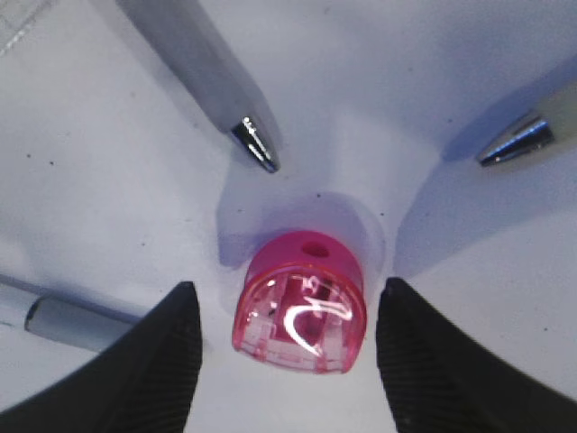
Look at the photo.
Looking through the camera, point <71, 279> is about 14.5 centimeters away.
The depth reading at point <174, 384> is 9.6 centimeters.
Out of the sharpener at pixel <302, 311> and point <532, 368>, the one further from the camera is point <532, 368>.
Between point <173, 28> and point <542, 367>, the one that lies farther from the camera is point <542, 367>.
